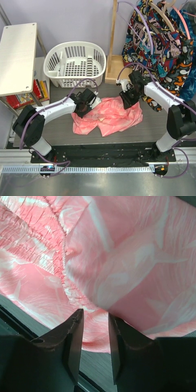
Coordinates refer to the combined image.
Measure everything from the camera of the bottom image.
Q1. Robot, is the shorts at (138, 265) under 3.3 inches from your finger tips? Yes or no?
A1. yes

